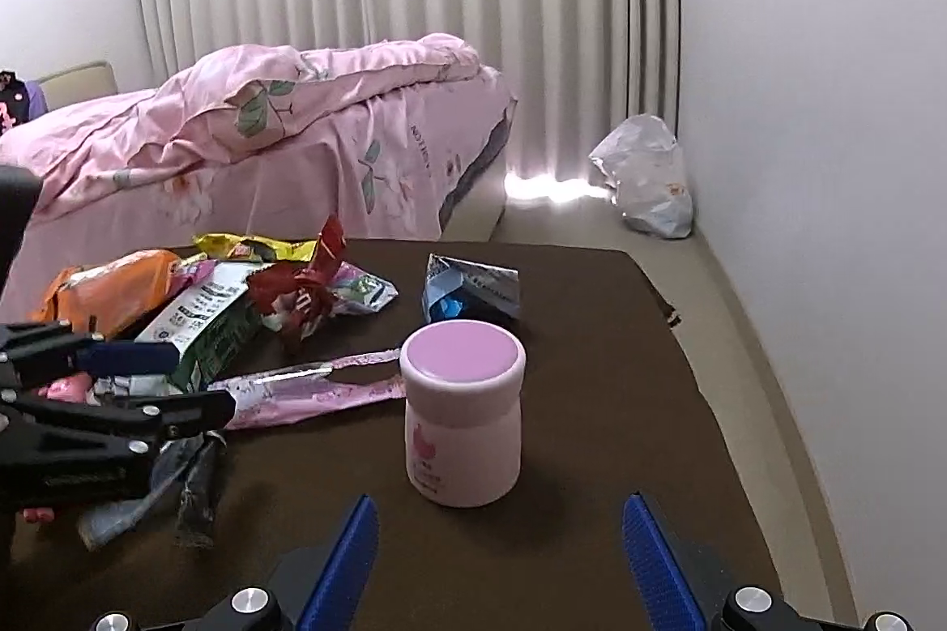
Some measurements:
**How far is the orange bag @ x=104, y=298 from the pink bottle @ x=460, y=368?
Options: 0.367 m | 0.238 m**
0.238 m

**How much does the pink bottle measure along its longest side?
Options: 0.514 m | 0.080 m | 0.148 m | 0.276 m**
0.080 m

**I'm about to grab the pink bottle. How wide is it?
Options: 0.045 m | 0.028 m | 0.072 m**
0.045 m

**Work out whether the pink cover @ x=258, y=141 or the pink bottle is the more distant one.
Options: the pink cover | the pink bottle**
the pink cover

